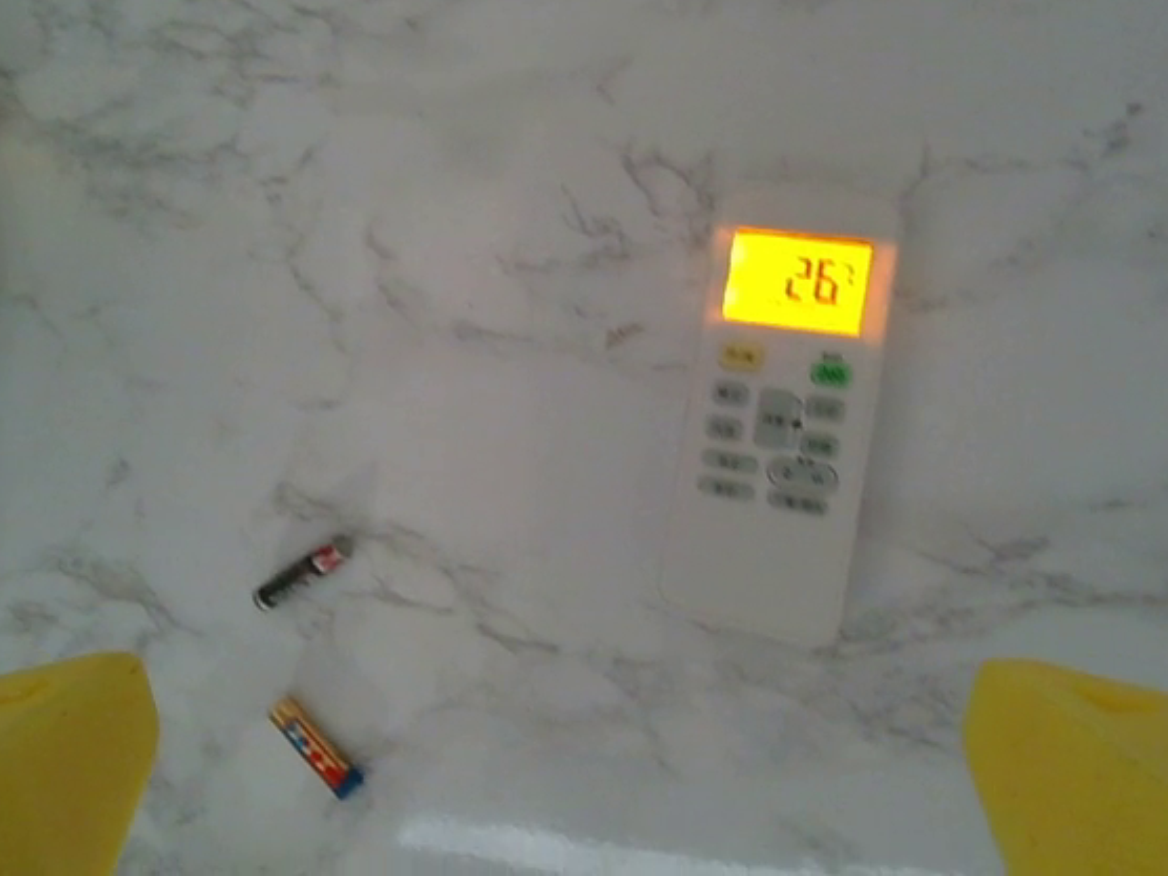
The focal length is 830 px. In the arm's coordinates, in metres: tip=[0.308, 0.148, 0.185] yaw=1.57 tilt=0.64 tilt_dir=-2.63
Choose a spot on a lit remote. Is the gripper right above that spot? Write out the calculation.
Lit remote: pixel (774, 475)
Spot straight below the gripper: (757, 559)
Gap right in the picture ≈ 0.006 m
Gap up in the picture ≈ 0.026 m
Picture right, in the arm's axes = (cos(yaw), sin(yaw)) = (cos(1.57), sin(1.57)) = (0.001, 1.000)
Picture up, in the arm's axes = (-sin(yaw), cos(yaw)) = (-1.000, 0.001)
Move = gap right × picture right + gap up × picture up = 0.006 × (0.001, 1.000) + 0.026 × (-1.000, 0.001) = (-0.026, 0.006) m
Goal = tip + move = (0.308, 0.148) + (-0.026, 0.006) = (0.282, 0.154) m
Length of the move = √((-0.026)² + 0.006²) = 0.027 m
Lined up (within 0.02 m)? 0.027 ≥ 0.02, so no
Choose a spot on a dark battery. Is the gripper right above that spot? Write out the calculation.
Dark battery: pixel (303, 572)
Spot straight below the gripper: (757, 559)
Gap right in the picture ≈ -0.160 m
Gap up in the picture ≈ -0.008 m
Picture right, in the arm's axes = (cos(yaw), sin(yaw)) = (cos(1.57), sin(1.57)) = (0.001, 1.000)
Picture up, in the arm's axes = (-sin(yaw), cos(yaw)) = (-1.000, 0.001)
Move = gap right × picture right + gap up × picture up = -0.160 × (0.001, 1.000) + (-0.008) × (-1.000, 0.001) = (0.008, -0.160) m
Goal = tip + move = (0.308, 0.148) + (0.008, -0.160) = (0.316, -0.012) m
Length of the move = √(0.008² + (-0.160)²) = 0.160 m
Lined up (within 0.02 m)? 0.160 ≥ 0.02, so no
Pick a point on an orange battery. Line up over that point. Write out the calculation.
Orange battery: pixel (318, 746)
Spot straight below the gripper: (757, 559)
Gap right in the picture ≈ -0.154 m
Gap up in the picture ≈ -0.070 m
Picture right, in the arm's axes = (cos(yaw), sin(yaw)) = (cos(1.57), sin(1.57)) = (0.001, 1.000)
Picture up, in the arm's axes = (-sin(yaw), cos(yaw)) = (-1.000, 0.001)
Move = gap right × picture right + gap up × picture up = -0.154 × (0.001, 1.000) + (-0.070) × (-1.000, 0.001) = (0.070, -0.154) m
Goal = tip + move = (0.308, 0.148) + (0.070, -0.154) = (0.378, -0.006) m
Length of the move = √(0.070² + (-0.154)²) = 0.169 m
Lined up before moving (within 0.02 m)? 0.169 ≥ 0.02, so no
